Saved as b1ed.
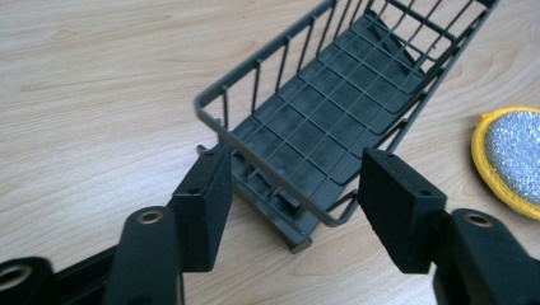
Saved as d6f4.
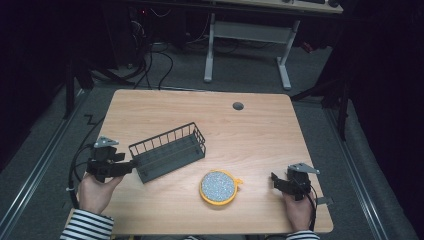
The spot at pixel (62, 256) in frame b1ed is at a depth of 7.5 inches.
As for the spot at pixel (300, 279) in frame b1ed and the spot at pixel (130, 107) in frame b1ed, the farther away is the spot at pixel (130, 107) in frame b1ed.
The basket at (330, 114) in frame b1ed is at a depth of 10.2 inches.
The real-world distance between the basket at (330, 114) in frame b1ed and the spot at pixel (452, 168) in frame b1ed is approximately 5.0 inches.
